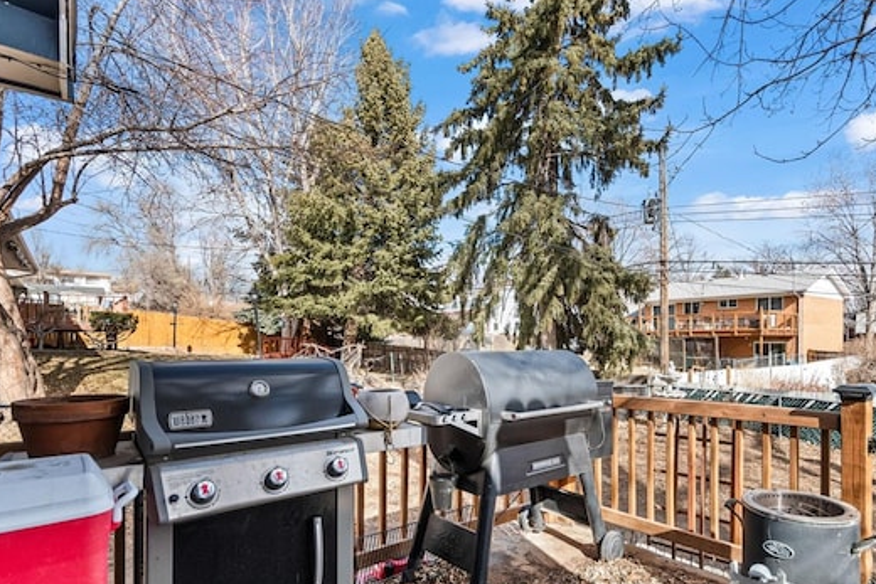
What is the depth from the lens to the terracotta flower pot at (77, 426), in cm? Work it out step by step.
Edges: (10, 408), (129, 408)
Real span parallel to the image plane ≈ 33.4 cm
Span in the image = 129 - 10 = 119 px
Focal length ≈ 540 px
Depth = focal length · real span / span in the image = 540 · 33.4 / 119 = 151.6 cm
